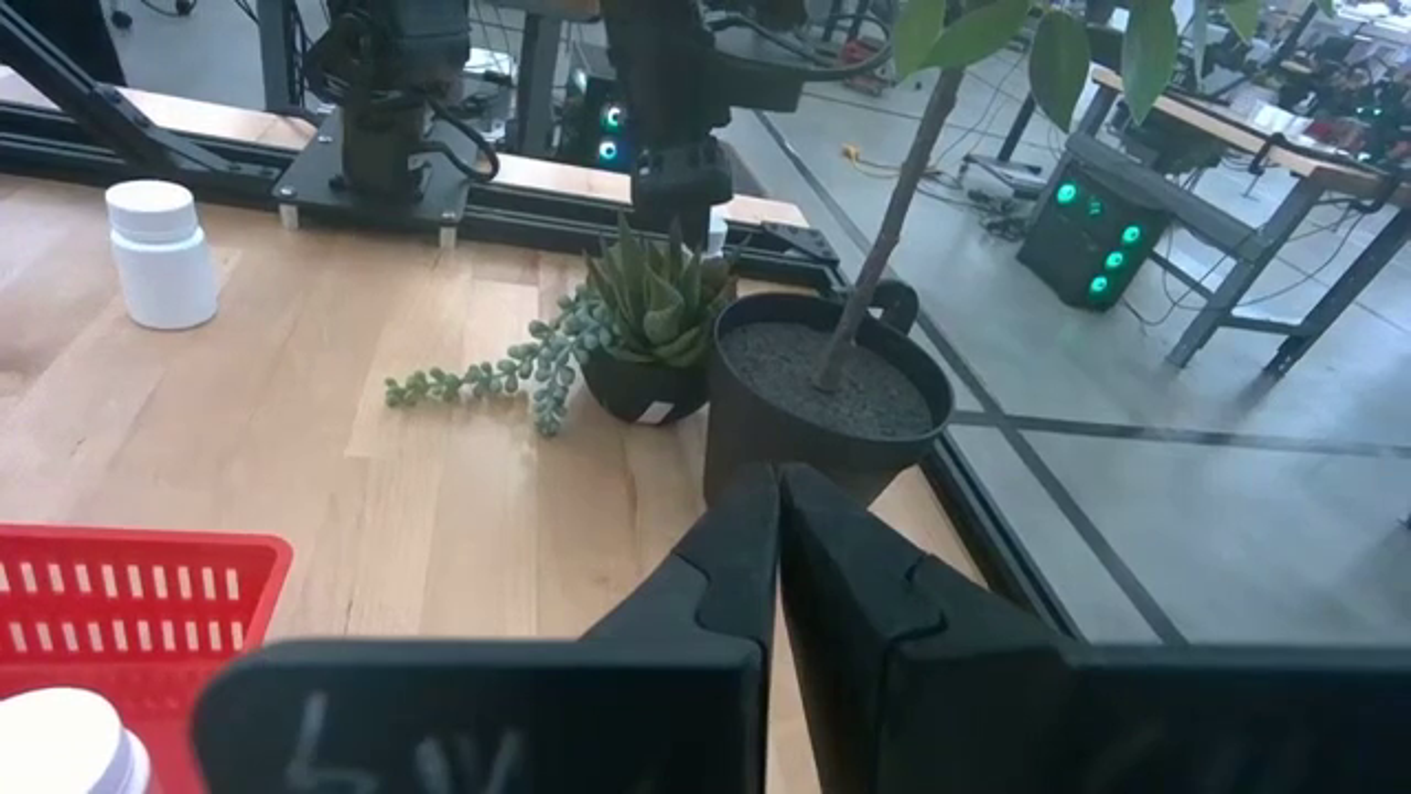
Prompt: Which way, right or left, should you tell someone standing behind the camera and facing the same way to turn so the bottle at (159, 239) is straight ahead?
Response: left

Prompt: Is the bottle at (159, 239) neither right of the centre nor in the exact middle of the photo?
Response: yes

